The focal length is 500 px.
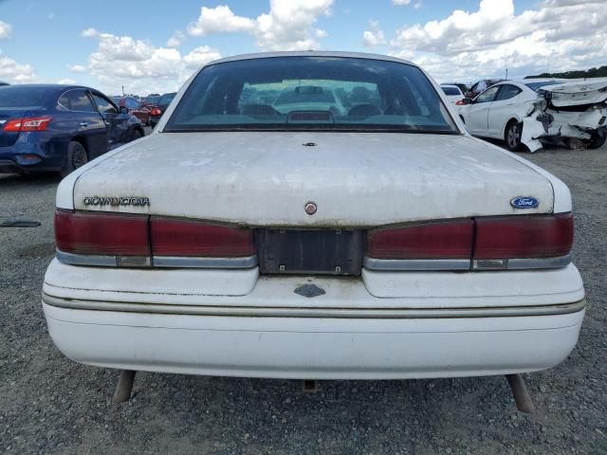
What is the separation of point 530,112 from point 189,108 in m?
8.84

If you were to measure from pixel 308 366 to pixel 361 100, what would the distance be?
1544mm

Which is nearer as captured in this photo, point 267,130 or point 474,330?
point 474,330

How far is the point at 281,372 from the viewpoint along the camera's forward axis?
5.37 ft

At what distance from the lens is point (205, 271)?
1645 millimetres

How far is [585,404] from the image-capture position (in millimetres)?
2152

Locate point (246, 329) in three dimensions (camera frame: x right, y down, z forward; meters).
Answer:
(-0.18, 0.32, 1.57)

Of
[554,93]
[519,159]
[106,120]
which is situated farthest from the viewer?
[554,93]

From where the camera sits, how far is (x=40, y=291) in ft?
10.9

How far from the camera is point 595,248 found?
13.9 feet

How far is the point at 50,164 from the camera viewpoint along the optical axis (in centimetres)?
652

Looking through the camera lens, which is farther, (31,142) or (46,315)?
(31,142)

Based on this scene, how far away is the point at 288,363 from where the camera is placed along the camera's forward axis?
160 centimetres

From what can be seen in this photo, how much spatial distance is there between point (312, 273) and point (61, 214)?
2.84 feet

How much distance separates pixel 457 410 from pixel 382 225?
103cm

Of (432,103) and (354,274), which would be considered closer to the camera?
(354,274)

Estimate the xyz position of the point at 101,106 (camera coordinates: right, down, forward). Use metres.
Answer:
(-3.26, -1.94, 8.03)

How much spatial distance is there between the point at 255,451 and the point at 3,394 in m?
1.23

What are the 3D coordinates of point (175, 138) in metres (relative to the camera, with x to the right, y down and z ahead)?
(-0.58, -0.40, 2.27)

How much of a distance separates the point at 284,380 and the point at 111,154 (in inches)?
49.0

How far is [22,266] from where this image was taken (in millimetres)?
3854

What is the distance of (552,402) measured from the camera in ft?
7.11

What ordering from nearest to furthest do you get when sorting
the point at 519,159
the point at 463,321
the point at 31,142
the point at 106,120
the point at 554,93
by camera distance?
1. the point at 463,321
2. the point at 519,159
3. the point at 31,142
4. the point at 106,120
5. the point at 554,93
